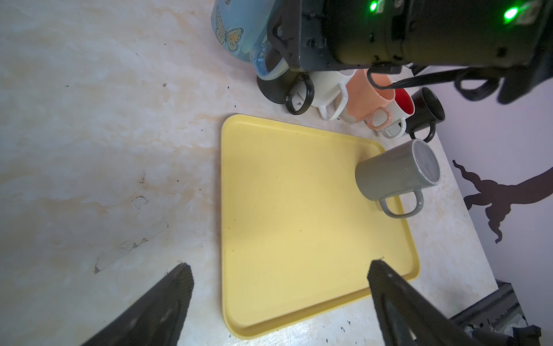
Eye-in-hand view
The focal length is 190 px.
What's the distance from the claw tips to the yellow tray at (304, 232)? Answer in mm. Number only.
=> 212
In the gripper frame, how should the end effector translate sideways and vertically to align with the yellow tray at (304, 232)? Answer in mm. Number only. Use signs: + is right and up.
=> 40, -132
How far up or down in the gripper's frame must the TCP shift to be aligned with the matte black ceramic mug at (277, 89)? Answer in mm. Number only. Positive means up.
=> 47
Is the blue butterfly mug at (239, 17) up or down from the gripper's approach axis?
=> up
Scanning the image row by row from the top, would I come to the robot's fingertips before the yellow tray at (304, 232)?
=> no
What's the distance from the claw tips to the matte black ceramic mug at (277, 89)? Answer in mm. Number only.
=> 297
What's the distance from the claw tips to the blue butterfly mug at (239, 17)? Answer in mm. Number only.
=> 242
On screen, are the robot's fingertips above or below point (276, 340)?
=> above
